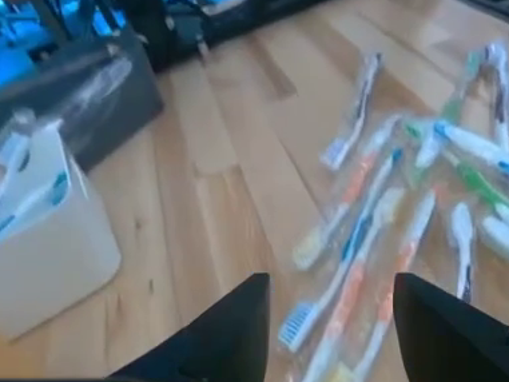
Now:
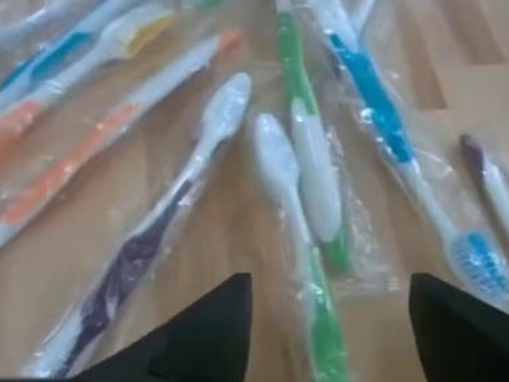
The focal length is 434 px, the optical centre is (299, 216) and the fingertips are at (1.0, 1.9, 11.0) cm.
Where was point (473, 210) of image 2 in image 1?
out of view
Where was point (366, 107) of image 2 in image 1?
out of view
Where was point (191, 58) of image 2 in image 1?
[426, 207]
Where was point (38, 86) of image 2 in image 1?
[358, 252]
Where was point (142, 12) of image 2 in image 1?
[388, 195]
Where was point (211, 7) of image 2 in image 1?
[423, 178]
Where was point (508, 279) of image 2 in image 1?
out of view
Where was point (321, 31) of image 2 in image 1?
[491, 164]
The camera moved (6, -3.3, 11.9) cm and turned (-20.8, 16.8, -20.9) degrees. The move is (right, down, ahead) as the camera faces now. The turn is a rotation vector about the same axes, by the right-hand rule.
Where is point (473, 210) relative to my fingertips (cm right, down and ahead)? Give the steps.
Same point in image 1: out of view, so can't triangulate
Depth by eye ≈ 17.7 cm
Right of the camera = (x - centre x) · depth / focal length = (473 - 299) · 17.7 / 434 = 7.1 cm
Down from the camera = (y - centre y) · depth / focal length = (210 - 216) · 17.7 / 434 = -0.2 cm
From the fingertips = (right, down, depth) - fingertips = (7.1, -0.2, 17.7) - (1.0, 1.9, 11.0) = (6.1, -2.1, 6.7) cm
Would closing now pinch that exact spot? no
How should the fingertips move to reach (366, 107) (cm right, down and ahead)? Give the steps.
Same point in image 1: out of view, so can't triangulate
Depth by eye ≈ 17.5 cm
Right of the camera = (x - centre x) · depth / focal length = (366 - 299) · 17.5 / 434 = 2.7 cm
Down from the camera = (y - centre y) · depth / focal length = (107 - 216) · 17.5 / 434 = -4.4 cm
From the fingertips = (right, down, depth) - fingertips = (2.7, -4.4, 17.5) - (1.0, 1.9, 11.0) = (1.7, -6.3, 6.5) cm
Would closing now pinch that exact spot? no
